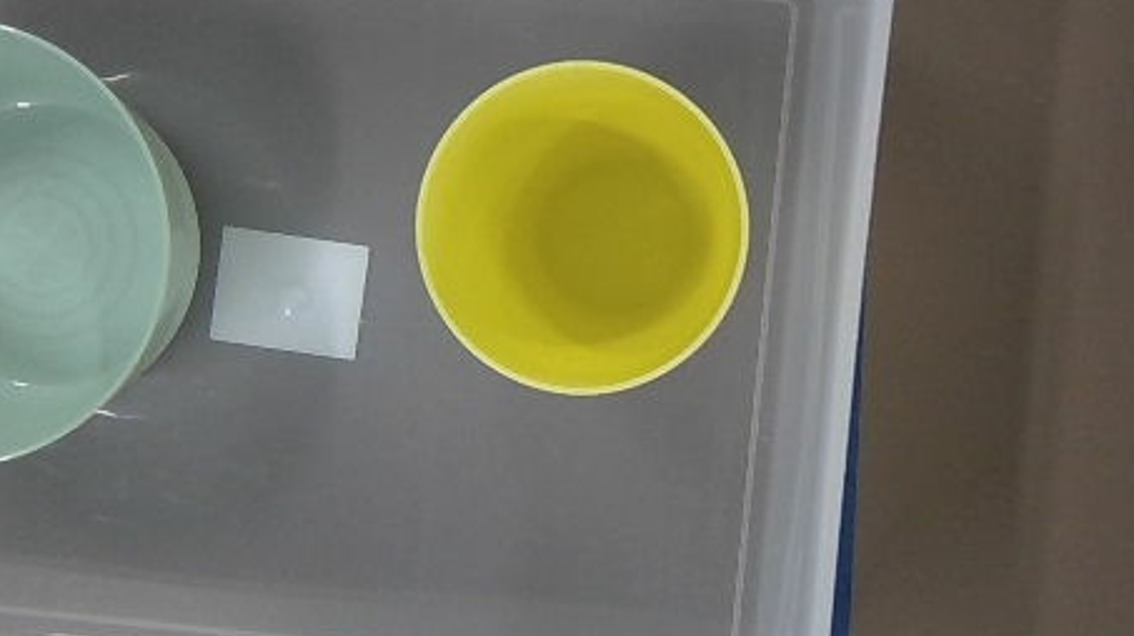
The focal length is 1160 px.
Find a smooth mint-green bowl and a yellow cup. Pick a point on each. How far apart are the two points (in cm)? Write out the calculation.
Smooth mint-green bowl: at (43, 206), depth ≈ 35.2 cm
Yellow cup: at (584, 201), depth ≈ 34.6 cm
Gap in the image plane ≈ 16.4 cm
Depth gap = 35.2 − 34.6 = 0.6 cm
Distance = √(gap in the image plane² + depth gap²) = √(16.4² + 0.6²) = 16.4 cm
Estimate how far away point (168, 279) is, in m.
0.325
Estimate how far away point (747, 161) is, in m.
0.350
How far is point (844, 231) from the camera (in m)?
0.259
